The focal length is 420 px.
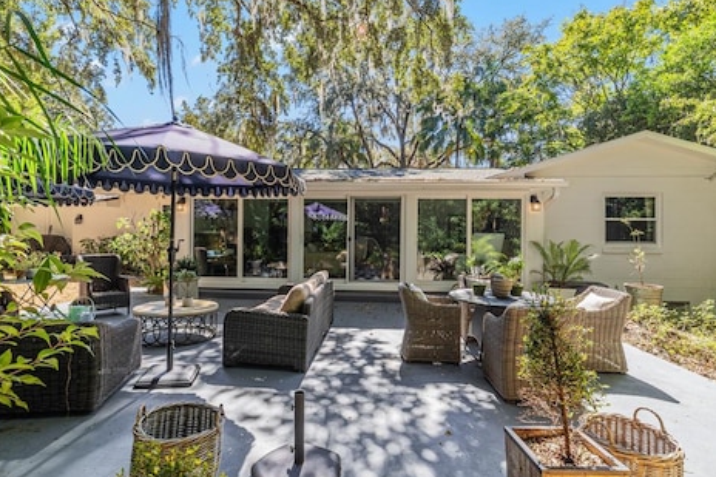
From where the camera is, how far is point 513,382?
3.83m

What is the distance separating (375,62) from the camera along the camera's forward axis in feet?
24.8

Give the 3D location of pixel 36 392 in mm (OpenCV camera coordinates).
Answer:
(-2533, 1212, 3238)

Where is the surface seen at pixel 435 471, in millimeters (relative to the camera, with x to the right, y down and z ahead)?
(499, 1505, 2766)

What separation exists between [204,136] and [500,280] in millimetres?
3821

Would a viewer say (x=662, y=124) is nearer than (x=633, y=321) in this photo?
No

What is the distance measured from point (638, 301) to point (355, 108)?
486 inches

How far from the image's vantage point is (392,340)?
5.92 meters

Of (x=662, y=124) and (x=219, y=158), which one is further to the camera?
(x=662, y=124)

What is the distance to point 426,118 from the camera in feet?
55.3

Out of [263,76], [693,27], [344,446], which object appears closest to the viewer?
[344,446]

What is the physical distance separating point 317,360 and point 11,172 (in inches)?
170

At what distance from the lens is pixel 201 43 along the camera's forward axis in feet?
27.0

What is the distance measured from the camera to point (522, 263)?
319 inches

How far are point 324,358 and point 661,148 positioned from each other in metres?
9.26

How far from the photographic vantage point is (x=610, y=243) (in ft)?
32.4

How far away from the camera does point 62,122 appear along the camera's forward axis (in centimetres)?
116

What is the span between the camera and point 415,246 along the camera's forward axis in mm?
9134

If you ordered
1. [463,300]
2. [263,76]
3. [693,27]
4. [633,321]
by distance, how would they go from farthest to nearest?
[693,27] > [263,76] > [633,321] > [463,300]

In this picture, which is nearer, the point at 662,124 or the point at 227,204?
the point at 227,204

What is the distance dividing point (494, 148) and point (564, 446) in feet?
53.7

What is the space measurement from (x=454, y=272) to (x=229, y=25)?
6730 millimetres

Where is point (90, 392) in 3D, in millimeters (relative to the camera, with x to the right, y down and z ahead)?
(-2168, 1246, 3346)
